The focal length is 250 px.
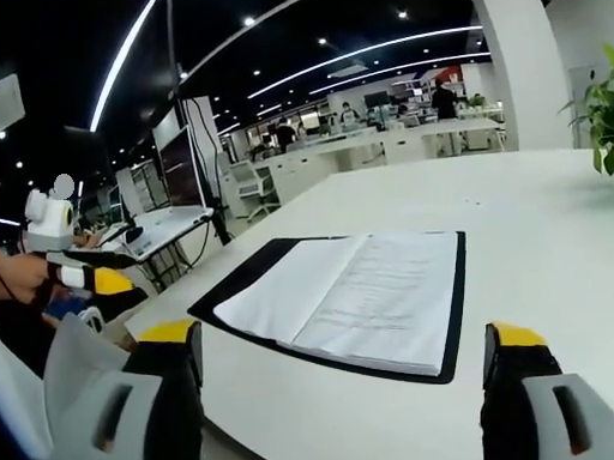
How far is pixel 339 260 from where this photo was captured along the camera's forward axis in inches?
18.43

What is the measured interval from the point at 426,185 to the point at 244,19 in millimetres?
3149

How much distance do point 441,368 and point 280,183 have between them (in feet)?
10.00

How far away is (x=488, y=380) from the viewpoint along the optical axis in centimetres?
9.1

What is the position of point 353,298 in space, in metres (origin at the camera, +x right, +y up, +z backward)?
(0.065, -0.100, -0.351)

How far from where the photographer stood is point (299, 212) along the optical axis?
0.87m

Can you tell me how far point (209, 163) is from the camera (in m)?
4.18

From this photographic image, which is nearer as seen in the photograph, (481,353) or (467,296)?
(481,353)

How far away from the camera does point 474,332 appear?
22.4 centimetres

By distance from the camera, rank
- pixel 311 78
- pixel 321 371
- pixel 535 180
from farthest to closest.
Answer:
pixel 311 78 > pixel 535 180 > pixel 321 371

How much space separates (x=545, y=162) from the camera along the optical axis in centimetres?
57.4

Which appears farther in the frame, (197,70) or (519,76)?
(197,70)

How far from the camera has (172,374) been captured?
0.309ft

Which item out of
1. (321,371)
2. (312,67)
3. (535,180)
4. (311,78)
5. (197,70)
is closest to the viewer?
(321,371)

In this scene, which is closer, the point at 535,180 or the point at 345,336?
the point at 345,336

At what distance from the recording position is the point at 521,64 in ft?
4.56

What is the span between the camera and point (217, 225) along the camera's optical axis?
848 millimetres

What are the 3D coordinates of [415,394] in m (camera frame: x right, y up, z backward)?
(0.099, -0.162, -0.191)

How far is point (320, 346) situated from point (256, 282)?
256 mm

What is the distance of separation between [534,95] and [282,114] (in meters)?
5.21

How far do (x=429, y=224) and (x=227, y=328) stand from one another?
1.451ft

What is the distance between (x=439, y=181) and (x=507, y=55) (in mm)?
2284

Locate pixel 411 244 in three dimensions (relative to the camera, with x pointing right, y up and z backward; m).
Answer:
(0.189, -0.029, -0.432)
